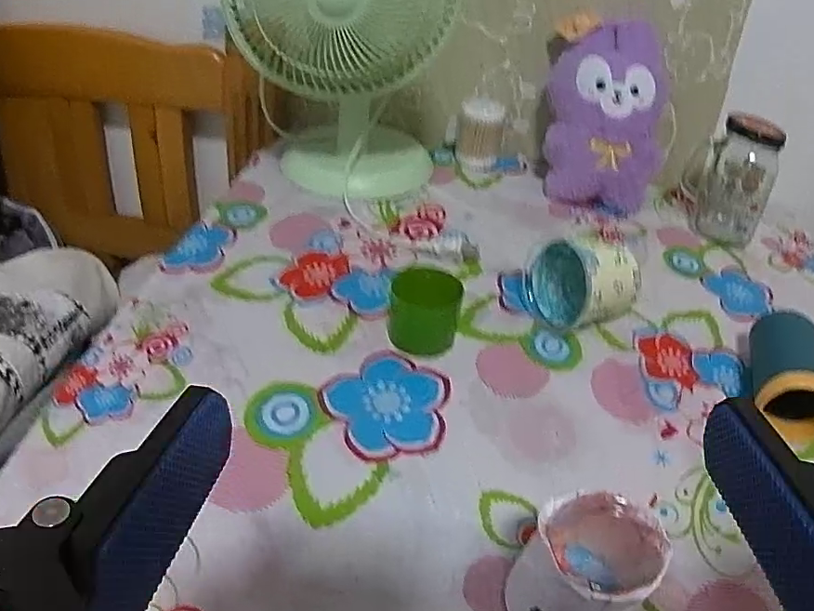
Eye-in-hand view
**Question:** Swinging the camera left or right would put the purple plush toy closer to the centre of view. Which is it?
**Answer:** right

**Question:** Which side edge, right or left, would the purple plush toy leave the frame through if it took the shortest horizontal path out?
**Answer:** right

